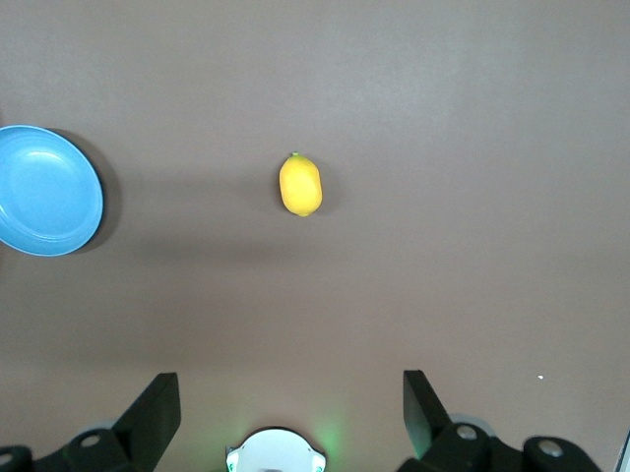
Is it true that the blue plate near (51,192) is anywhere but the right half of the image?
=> yes
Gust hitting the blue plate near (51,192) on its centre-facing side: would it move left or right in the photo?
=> left
